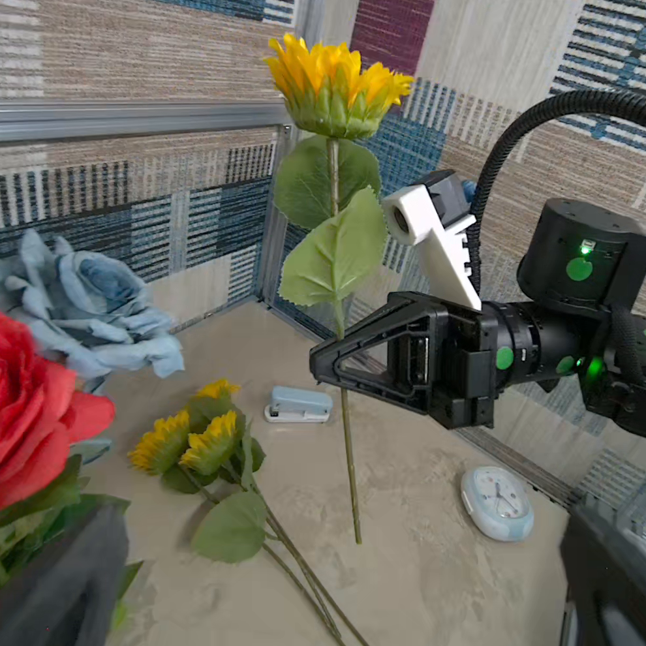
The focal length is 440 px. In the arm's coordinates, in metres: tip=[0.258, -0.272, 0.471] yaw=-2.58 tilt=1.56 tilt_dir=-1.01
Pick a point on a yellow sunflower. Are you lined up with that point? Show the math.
Yellow sunflower: pixel (335, 79)
Where the gripper would land, going straight down: below the image
Error right in the image ≈ -0.026 m
Error up in the image ≈ 0.176 m
Image right, in the arm's axes = (cos(yaw), sin(yaw)) = (cos(-2.58), sin(-2.58)) = (-0.846, -0.533)
Image up, in the arm's axes = (-sin(yaw), cos(yaw)) = (0.533, -0.846)
Move = error right × image right + error up × image up = -0.026 × (-0.846, -0.533) + 0.176 × (0.533, -0.846) = (0.116, -0.135) m
Target = tip + move = (0.258, -0.272) + (0.116, -0.135) = (0.374, -0.407) m
Length of the move = √(0.116² + (-0.135)²) = 0.178 m
Lined up (within 0.02 m)? 0.178 ≥ 0.02, so no
